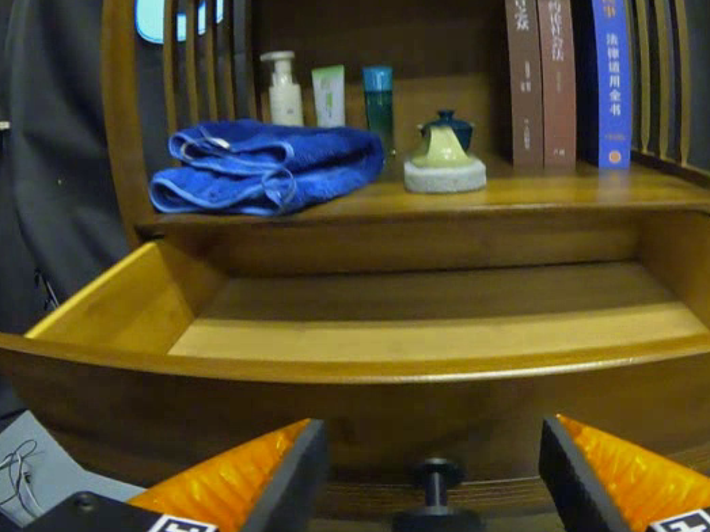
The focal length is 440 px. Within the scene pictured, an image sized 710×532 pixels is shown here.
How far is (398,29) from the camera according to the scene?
1.840ft

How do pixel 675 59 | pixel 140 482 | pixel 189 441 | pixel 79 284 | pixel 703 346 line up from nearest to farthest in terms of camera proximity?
pixel 703 346
pixel 189 441
pixel 140 482
pixel 675 59
pixel 79 284

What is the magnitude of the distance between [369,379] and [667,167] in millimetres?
429

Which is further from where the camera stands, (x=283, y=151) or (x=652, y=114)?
(x=652, y=114)

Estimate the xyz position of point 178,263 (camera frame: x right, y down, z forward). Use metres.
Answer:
(-0.168, -0.001, 0.398)

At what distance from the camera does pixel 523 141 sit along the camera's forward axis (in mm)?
454

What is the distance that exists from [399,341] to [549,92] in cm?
34.5

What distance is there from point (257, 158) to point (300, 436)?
30.2 centimetres

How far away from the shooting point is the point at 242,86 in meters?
0.573

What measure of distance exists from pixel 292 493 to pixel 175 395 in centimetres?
8.9

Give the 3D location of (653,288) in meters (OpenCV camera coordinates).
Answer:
(0.287, 0.028, 0.361)

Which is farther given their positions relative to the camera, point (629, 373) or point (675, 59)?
point (675, 59)

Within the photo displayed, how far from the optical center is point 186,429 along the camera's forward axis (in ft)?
0.587

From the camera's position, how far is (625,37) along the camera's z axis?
0.356 m

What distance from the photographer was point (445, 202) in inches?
13.22

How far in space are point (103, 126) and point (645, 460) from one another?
1.247 meters

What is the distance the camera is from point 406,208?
334mm

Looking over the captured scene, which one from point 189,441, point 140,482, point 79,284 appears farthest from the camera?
point 79,284

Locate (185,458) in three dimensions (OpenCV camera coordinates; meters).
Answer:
(-0.088, 0.107, 0.188)

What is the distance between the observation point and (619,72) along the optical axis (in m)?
0.376

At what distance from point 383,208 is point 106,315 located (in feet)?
0.767

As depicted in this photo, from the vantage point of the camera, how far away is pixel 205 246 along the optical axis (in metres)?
0.444
